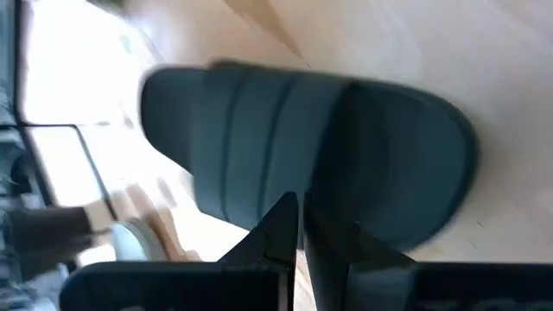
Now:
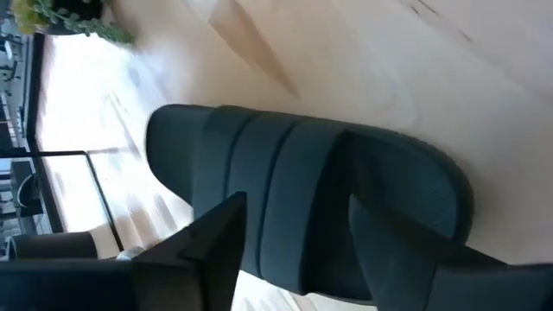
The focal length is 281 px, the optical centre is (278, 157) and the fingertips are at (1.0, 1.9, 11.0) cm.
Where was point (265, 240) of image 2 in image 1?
[268, 199]
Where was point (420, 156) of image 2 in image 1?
[428, 104]
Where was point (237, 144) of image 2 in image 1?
[236, 105]
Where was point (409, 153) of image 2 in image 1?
[417, 101]
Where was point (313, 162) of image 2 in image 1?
[316, 116]
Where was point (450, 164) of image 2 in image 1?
[458, 112]
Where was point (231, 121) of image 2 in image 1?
[227, 81]
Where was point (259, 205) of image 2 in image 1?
[260, 164]
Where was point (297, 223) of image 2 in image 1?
[300, 179]
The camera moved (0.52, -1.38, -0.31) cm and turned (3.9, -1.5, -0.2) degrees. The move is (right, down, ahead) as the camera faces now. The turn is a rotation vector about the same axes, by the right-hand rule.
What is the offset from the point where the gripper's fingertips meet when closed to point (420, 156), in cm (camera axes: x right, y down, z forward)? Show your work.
In image 1: (428, 104)
Lens distortion: small
Corrected for the turn = (428, 104) rotated by (-3.9, 1.5, 0.2) degrees = (436, 124)
Shift in y = 124 - 156 = -32 px
Pixels from centre = 124 - 157 = -33 px
Depth = (focal length × move down - pixels from centre × move ahead) / shift = (281 × (-1.38) - (-33) × (-0.31)) / (-32) = (-387.78 - 10.23) / (-32) = -398.01 / (-32) = 12.4 cm
Right of the camera = (x - centre x) × depth / focal length = (420 - 278) × 12.4 / 281 = 6.3 cm
Down from the camera = (y - centre y) × depth / focal length = (156 - 157) × 12.4 / 281 = 0.0 cm
From the fingertips = (right, down, depth) - fingertips = (6.3, 0.0, 12.4) - (1.0, 1.9, 11.0) = (5.3, -1.9, 1.4) cm
Between the fingers? no
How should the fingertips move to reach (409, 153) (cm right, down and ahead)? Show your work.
In image 1: (417, 101)
Lens distortion: small
Corrected for the turn = (417, 101) rotated by (-3.9, 1.5, 0.2) degrees = (425, 121)
Shift in y = 121 - 153 = -32 px
Pixels from centre = 121 - 157 = -36 px
Depth = (focal length × move down - pixels from centre × move ahead) / shift = (281 × (-1.38) - (-36) × (-0.31)) / (-32) = (-387.78 - 11.16) / (-32) = -398.94 / (-32) = 12.5 cm
Right of the camera = (x - centre x) × depth / focal length = (409 - 278) × 12.5 / 281 = 5.8 cm
Down from the camera = (y - centre y) × depth / focal length = (153 - 157) × 12.5 / 281 = -0.2 cm
From the fingertips = (right, down, depth) - fingertips = (5.8, -0.2, 12.5) - (1.0, 1.9, 11.0) = (4.8, -2.1, 1.5) cm
Between the fingers? no
